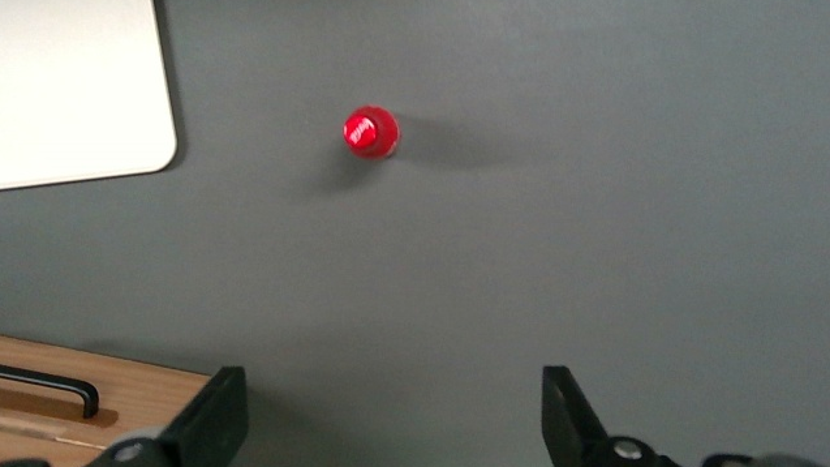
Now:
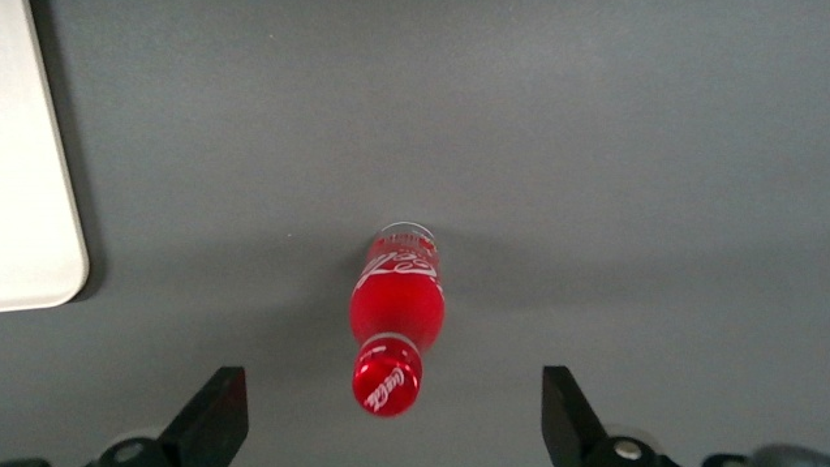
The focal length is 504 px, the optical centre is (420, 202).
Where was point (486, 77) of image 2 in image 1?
[430, 18]
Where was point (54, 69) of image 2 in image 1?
[160, 18]
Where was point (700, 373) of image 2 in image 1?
[580, 214]
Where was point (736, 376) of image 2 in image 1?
[604, 215]
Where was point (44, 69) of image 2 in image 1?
[155, 18]
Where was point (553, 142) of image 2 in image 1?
[473, 58]
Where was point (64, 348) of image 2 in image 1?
[159, 202]
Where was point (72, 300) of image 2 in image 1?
[165, 169]
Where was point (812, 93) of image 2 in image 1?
[637, 24]
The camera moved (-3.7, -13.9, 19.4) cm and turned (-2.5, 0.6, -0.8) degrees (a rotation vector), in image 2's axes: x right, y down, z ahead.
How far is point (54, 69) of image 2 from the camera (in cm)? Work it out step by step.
Same point in image 1: (160, 18)
Lens distortion: small
Without the rotation = (160, 18) rotated by (2.5, -0.6, 0.8) degrees = (151, -12)
Shift in x = 151 - 54 = 97 px
Pixels from centre = 151 - 420 = -269 px
Depth = (focal length * move right - pixels from centre * move ahead) / shift = (504 * (-3.7) - (-269) * 19.4) / 97 = (-1864.8 - (-5218.6)) / 97 = 3353.8 / 97 = 34.6 cm
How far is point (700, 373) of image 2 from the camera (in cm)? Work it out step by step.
Same point in image 1: (580, 214)
Lens distortion: small
Without the rotation = (580, 214) rotated by (2.5, -0.6, 0.8) degrees = (574, 194)
Shift in y = 194 - 373 = -179 px
Pixels from centre = 194 - 202 = -8 px
Depth = (focal length * move down - pixels from centre * move ahead) / shift = (504 * (-13.9) - (-8) * 19.4) / (-179) = (-7005.6 - (-155.2)) / (-179) = -6850.4 / (-179) = 38.3 cm
